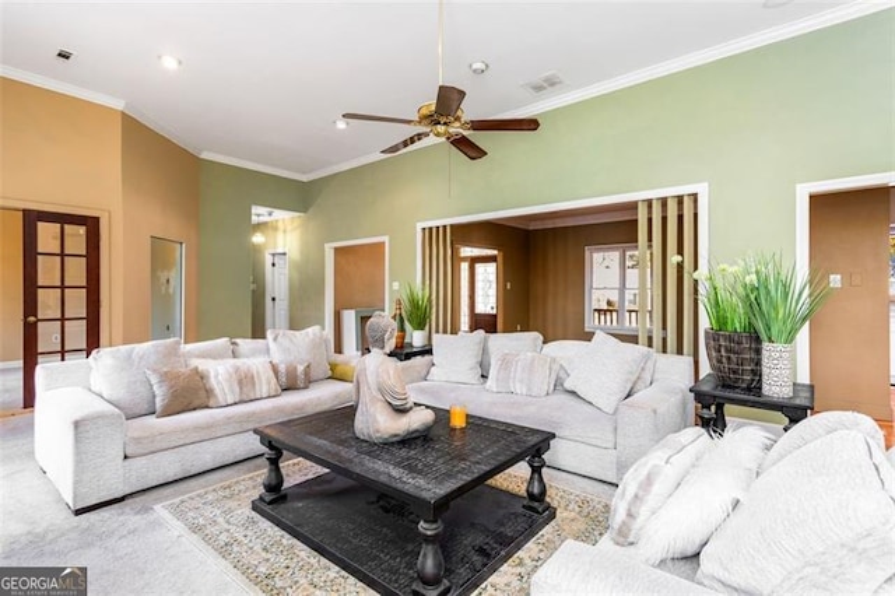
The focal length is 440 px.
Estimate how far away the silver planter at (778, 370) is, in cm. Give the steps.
Edge pixels: (779, 343), (779, 399)
Physical size ≈ 32.3 cm
Size in pixels = 399 - 343 = 56 px
Depth = focal length × physical size / size in pixels = 440 × 32.3 / 56 = 253.8 cm
